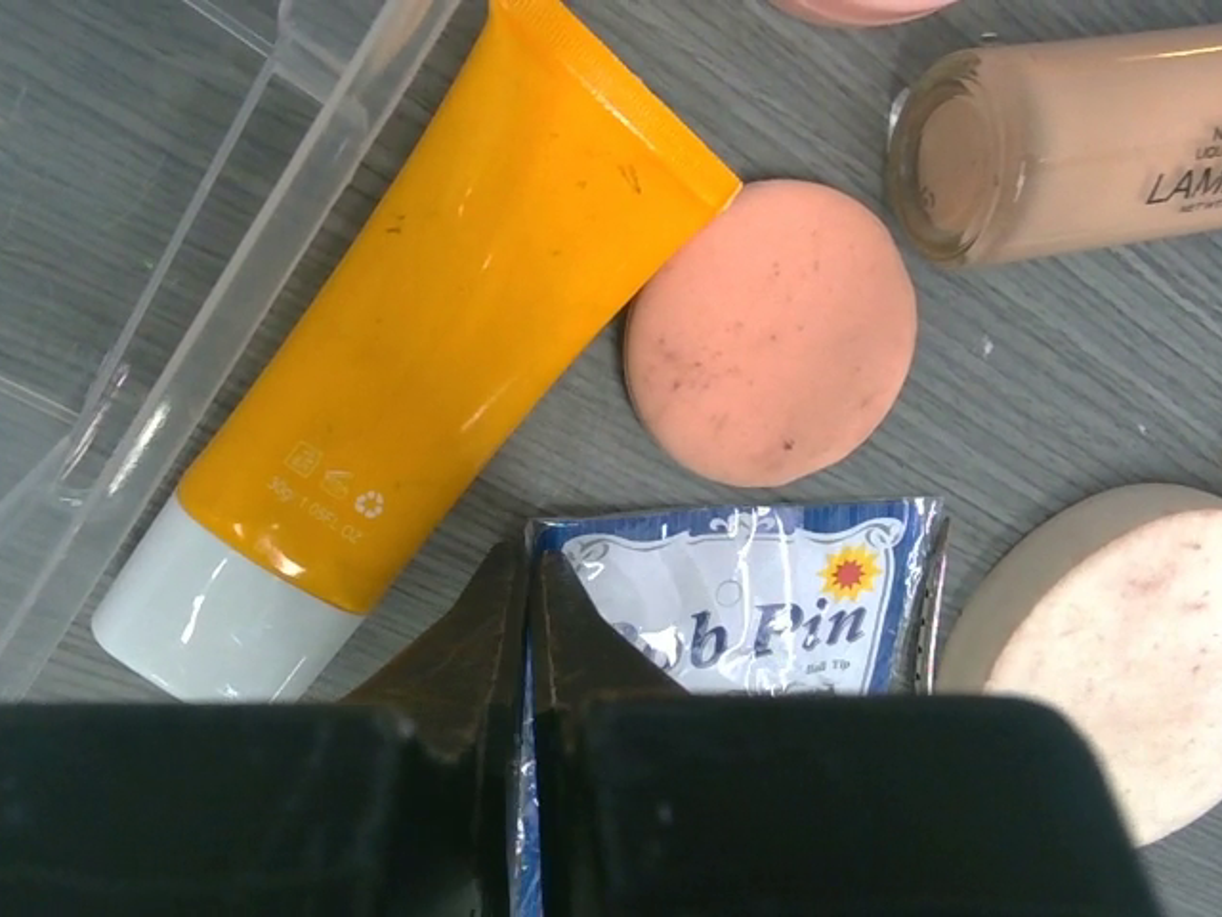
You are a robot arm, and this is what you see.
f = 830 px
To bring the pink compact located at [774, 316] into the middle of the view after focusing on the beige tube, should I tell the operator to pan left or right?
a. left b. right
a
Suppose the pink compact is dragged straight away from the beige tube. Which way does it move in the camera's view, right or left?
a. left b. right
a
